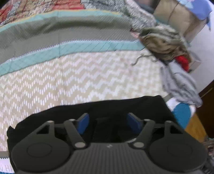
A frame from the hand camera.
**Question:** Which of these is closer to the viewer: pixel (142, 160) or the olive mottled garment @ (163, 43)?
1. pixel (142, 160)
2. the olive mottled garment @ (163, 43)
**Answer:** 1

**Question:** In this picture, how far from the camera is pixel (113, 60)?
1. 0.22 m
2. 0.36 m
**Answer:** 2

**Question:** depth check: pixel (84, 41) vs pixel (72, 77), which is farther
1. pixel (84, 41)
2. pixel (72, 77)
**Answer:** 1

